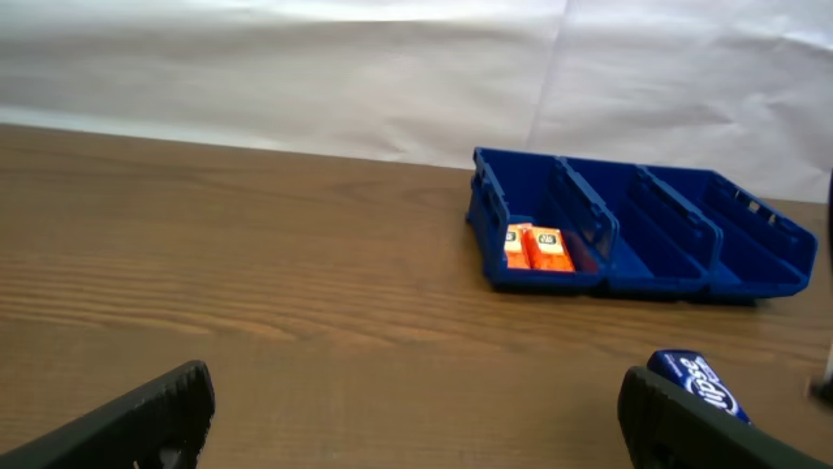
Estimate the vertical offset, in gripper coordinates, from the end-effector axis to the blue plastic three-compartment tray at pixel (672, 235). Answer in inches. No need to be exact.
down by 4

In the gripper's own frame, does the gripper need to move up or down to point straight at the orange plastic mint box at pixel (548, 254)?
down

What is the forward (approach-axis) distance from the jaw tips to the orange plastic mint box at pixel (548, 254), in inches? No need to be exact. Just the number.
11

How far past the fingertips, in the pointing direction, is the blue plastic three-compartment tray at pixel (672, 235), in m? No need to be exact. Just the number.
0.32

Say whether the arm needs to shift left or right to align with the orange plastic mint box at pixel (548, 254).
right

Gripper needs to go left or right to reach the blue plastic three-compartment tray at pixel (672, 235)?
right

